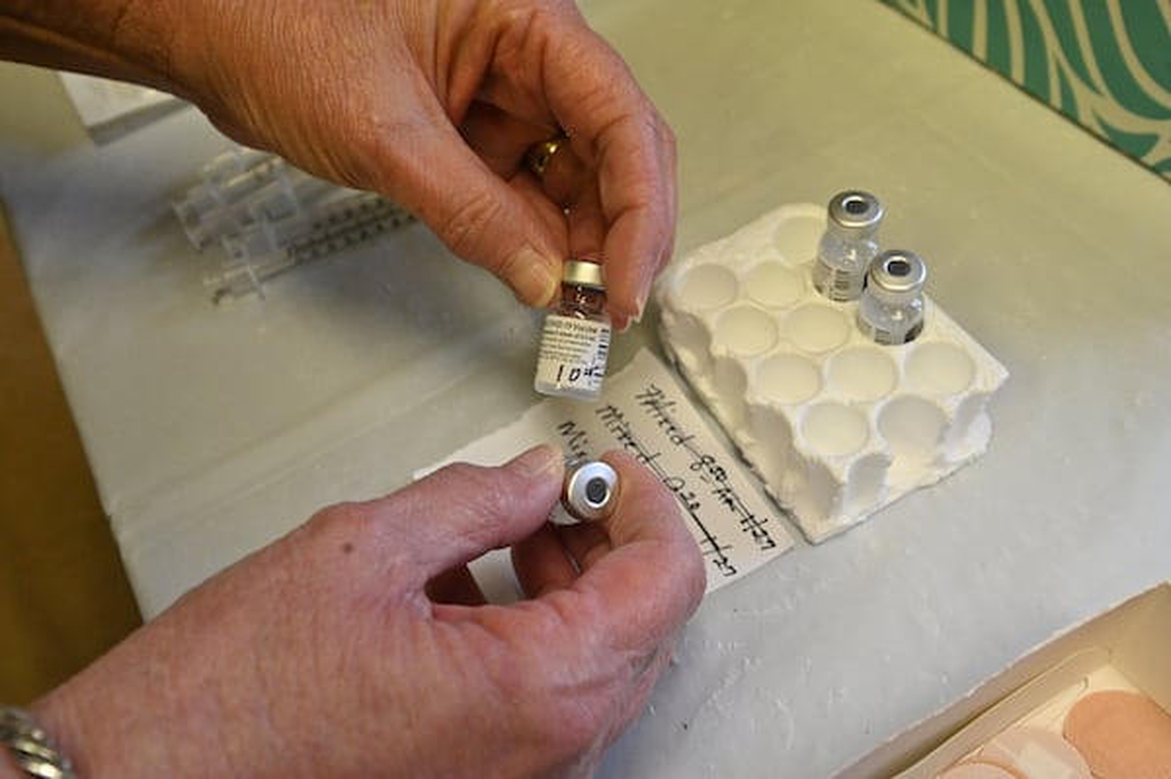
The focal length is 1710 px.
Query: How far does the camera sit from the glass vial located at (574,336), in inches? Leave out the unit.
Result: 17.9
Query: distance from camera to the foam vial holder, in inches? Leave out the unit.
Result: 18.2
Query: So how far away from us is the surface at (323,473) in this picture, in inches? Leave out the unit.
Result: 18.9
Query: Let me know the depth of the surface at (268,229). I need it in inches. Leave out the unit.
Result: 20.7
Query: What's the camera depth reading for the surface at (955,549), in inches? Leave out the unit.
Result: 17.6
Query: Let me know the depth of the surface at (1158,94). I need it in inches. Leave out the unit.
Result: 19.6
